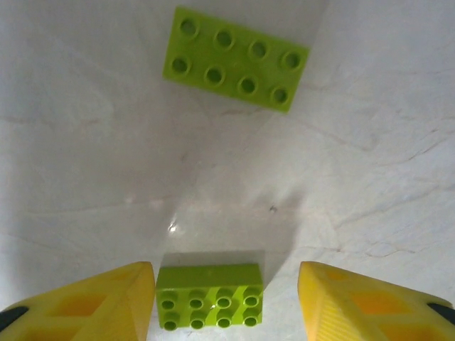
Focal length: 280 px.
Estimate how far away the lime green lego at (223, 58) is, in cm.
12.8
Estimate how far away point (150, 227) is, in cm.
16.7
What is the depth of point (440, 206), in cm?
17.2
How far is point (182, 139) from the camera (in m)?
0.149
